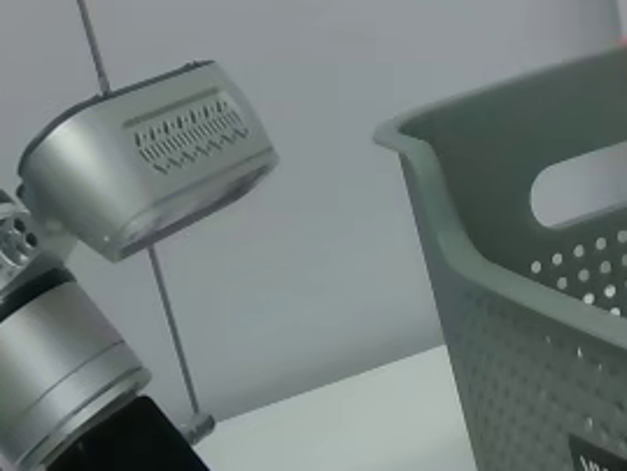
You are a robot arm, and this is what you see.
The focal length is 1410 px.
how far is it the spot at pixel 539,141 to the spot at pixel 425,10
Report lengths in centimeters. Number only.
30.7
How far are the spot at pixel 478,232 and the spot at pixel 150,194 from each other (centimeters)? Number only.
15.2
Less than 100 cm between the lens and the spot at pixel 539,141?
Yep
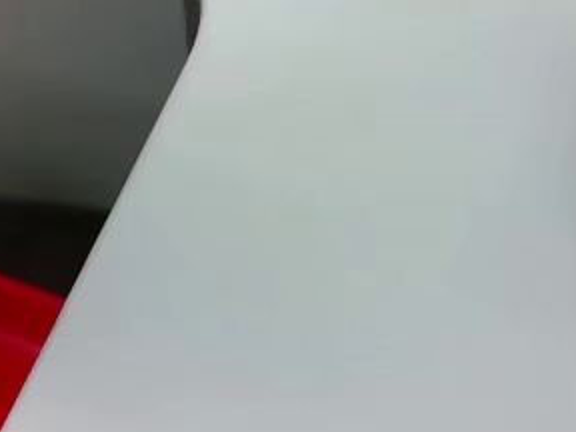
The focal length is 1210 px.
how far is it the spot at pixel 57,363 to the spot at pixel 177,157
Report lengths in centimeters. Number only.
6.1
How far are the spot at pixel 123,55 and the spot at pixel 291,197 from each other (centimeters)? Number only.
61.3
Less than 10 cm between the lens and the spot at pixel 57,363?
Nope
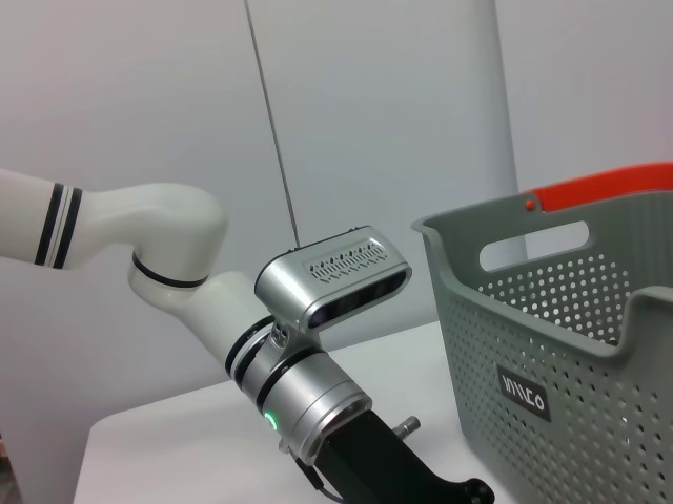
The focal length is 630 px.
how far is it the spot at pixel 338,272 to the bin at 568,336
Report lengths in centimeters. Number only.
15.0
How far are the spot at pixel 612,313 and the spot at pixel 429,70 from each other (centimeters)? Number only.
39.5
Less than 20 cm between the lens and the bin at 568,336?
Nope
